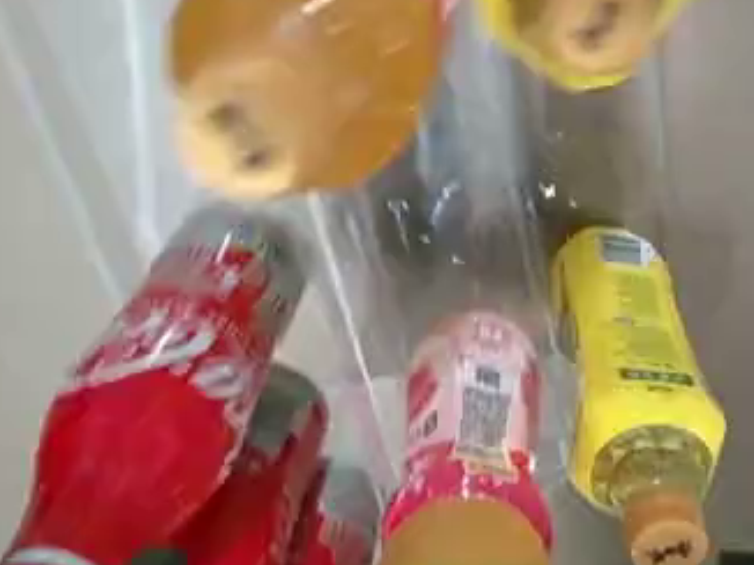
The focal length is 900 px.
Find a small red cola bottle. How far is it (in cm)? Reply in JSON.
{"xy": [144, 424], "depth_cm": 24.2}
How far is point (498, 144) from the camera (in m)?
0.489
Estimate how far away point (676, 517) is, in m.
0.326
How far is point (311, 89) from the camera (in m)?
0.191
